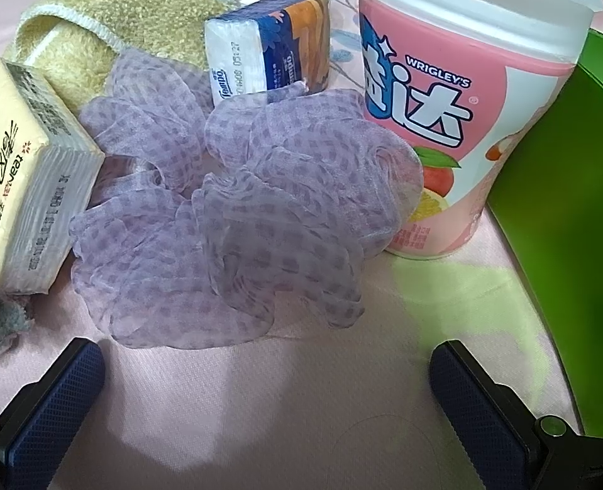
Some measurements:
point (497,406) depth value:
7.5 centimetres
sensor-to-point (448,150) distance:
9.5 centimetres
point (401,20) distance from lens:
7.2 centimetres
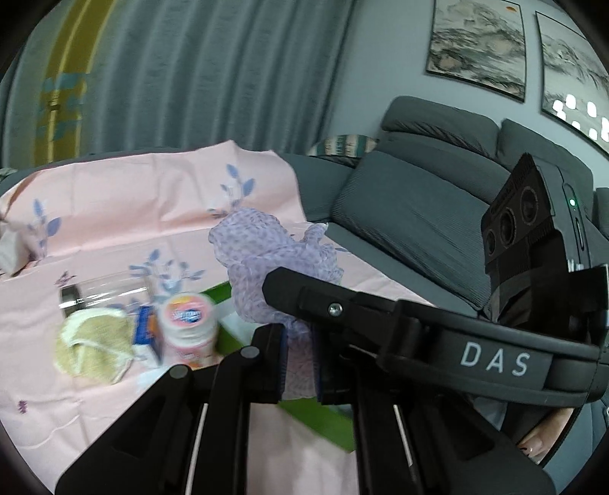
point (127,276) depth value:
35.4 centimetres
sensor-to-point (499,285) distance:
9.5 centimetres
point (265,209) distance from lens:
71.4 centimetres
